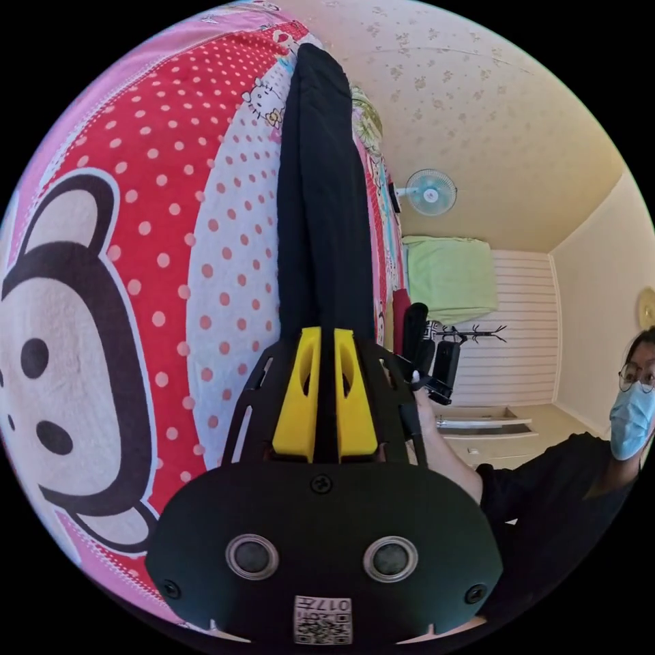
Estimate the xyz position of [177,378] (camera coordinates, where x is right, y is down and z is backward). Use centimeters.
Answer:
(-7.1, 2.0, -7.1)

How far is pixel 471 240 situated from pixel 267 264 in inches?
97.99

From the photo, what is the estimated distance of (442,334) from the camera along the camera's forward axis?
6.657 ft

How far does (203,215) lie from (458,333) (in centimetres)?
245.4

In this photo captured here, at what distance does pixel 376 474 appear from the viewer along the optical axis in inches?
1.89

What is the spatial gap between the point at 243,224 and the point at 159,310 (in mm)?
73

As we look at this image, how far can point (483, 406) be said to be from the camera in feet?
6.262

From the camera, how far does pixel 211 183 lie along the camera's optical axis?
7.6 cm

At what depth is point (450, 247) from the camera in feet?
5.769

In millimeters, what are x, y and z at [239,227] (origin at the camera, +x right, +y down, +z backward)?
(-56, -66, -100)

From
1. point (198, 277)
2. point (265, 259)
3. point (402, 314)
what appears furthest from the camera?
point (402, 314)

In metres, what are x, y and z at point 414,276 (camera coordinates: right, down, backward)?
(0.893, -0.620, -1.888)

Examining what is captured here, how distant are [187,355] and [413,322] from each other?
0.636 meters

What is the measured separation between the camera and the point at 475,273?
1710 mm

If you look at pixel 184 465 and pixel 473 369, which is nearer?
pixel 184 465

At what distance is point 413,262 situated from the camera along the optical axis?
1884 millimetres

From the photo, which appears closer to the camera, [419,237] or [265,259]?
[265,259]

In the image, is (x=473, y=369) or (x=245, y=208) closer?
(x=245, y=208)

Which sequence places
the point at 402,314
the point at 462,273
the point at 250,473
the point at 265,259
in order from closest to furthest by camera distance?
the point at 250,473, the point at 265,259, the point at 402,314, the point at 462,273

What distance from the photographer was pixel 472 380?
1969 millimetres

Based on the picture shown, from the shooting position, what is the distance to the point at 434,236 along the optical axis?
1.816 m

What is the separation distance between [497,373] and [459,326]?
0.818m

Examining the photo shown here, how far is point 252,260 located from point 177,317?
60 mm
